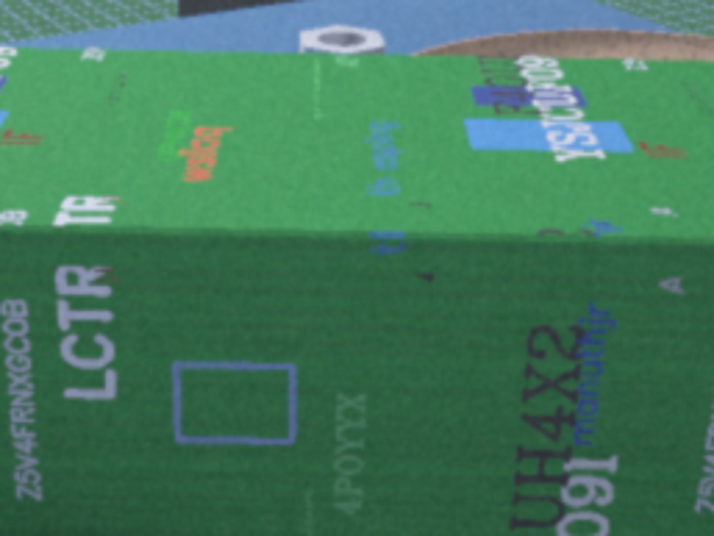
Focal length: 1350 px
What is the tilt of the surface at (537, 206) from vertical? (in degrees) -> 90
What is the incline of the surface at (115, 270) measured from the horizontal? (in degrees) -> 90
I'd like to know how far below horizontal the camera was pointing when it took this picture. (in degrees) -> 27
